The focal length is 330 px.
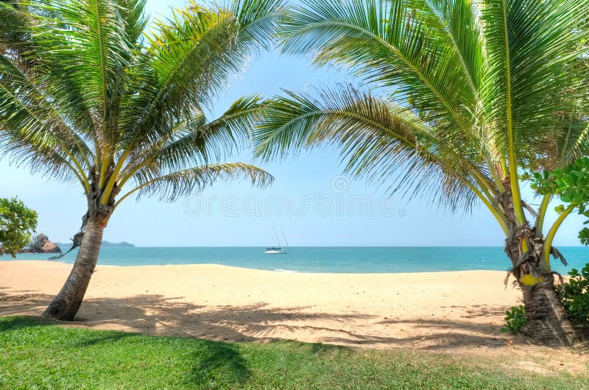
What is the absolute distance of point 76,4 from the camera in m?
4.66

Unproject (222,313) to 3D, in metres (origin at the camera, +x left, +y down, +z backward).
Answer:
(1.57, 2.60, -7.29)

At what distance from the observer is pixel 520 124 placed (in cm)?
399

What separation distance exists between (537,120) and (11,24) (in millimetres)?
8679

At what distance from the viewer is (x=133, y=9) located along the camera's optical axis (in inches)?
261

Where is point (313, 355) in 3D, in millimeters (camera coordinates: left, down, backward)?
(-214, 1827, -3801)

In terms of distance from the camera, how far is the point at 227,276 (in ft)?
49.8

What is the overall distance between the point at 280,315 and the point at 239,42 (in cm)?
545

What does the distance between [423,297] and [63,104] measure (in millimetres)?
9408

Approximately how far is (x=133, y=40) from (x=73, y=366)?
6.02 meters

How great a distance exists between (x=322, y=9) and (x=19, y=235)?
8.91 meters

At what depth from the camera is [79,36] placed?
481cm

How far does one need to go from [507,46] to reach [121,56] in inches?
204

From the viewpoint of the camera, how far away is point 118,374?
10.3 ft

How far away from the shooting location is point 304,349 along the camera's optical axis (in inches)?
159

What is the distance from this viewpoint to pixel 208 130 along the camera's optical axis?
689 cm

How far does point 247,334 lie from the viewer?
17.6 feet

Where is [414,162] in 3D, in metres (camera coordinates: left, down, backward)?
(-1.93, -0.51, -5.33)

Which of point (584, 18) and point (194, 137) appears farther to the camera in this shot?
point (194, 137)

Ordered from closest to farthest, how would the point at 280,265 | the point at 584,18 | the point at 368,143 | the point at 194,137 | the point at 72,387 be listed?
the point at 72,387
the point at 584,18
the point at 368,143
the point at 194,137
the point at 280,265

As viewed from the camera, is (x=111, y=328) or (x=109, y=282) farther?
(x=109, y=282)

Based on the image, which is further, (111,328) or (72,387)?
(111,328)

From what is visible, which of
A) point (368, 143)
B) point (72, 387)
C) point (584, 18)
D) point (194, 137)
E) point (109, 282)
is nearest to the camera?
point (72, 387)
